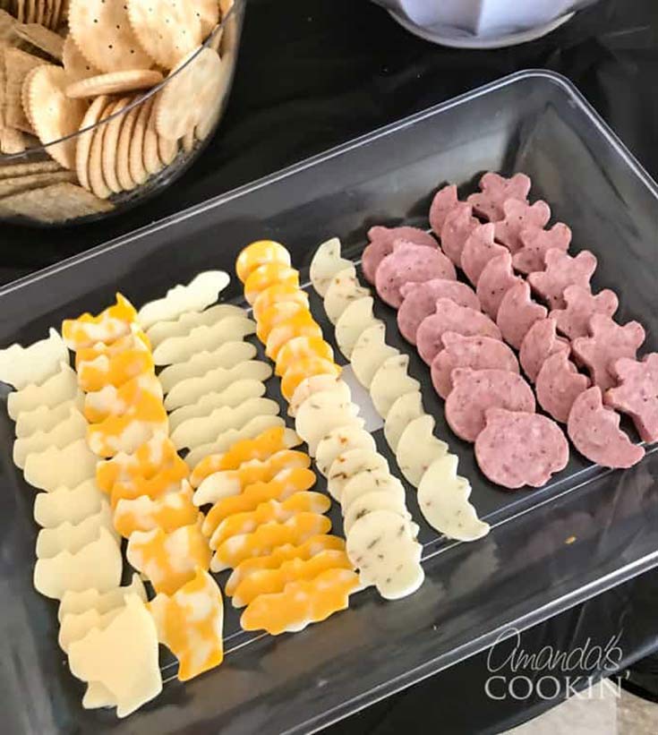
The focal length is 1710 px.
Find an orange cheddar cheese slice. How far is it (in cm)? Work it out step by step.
Pixel: (301, 602)
Opposite edges: (242, 626), (358, 581)
Span in pixels = √((358 − 242)² + (626 − 581)²) = 124 px
Physical span ≈ 5.6 cm
Depth = focal length × physical span ÷ span in pixels = 1710 × 5.6 ÷ 124 = 77.2 cm
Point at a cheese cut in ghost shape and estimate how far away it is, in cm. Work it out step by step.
Pixel: (122, 657)
Opposite edges: (119, 716), (127, 594)
Span in pixels = √((127 − 119)² + (716 − 594)²) = 122 px
Physical span ≈ 5.4 cm
Depth = focal length × physical span ÷ span in pixels = 1710 × 5.4 ÷ 122 = 75.7 cm
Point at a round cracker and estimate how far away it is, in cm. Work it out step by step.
Pixel: (55, 113)
Opposite edges: (43, 66), (70, 168)
Span in pixels = √((70 − 43)² + (168 − 66)²) = 106 px
Physical span ≈ 5.1 cm
Depth = focal length × physical span ÷ span in pixels = 1710 × 5.1 ÷ 106 = 82.3 cm
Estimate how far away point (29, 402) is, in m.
0.852
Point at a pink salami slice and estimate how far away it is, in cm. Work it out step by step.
Pixel: (520, 448)
Opposite edges: (475, 442), (568, 455)
Span in pixels = √((568 − 475)² + (455 − 442)²) = 94 px
Physical span ≈ 4.4 cm
Depth = focal length × physical span ÷ span in pixels = 1710 × 4.4 ÷ 94 = 80.0 cm
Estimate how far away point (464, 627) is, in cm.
77.4
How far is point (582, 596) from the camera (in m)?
0.777
